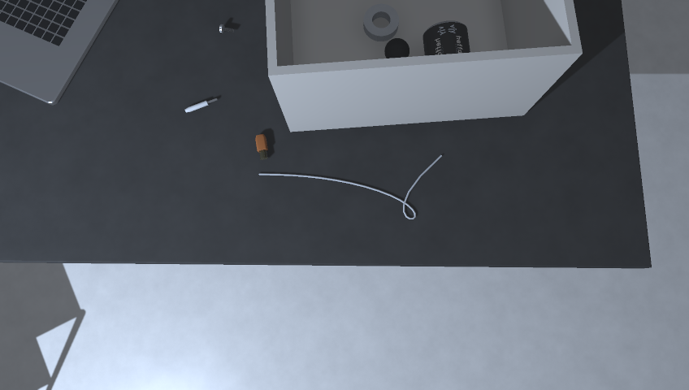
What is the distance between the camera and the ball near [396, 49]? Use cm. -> 81.7
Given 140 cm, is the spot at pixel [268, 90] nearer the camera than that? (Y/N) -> Y.
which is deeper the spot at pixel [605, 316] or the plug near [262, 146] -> spot at pixel [605, 316]
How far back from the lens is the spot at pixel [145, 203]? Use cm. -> 81.8
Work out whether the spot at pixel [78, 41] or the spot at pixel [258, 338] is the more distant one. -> spot at pixel [258, 338]
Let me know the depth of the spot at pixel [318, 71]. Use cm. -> 62.3
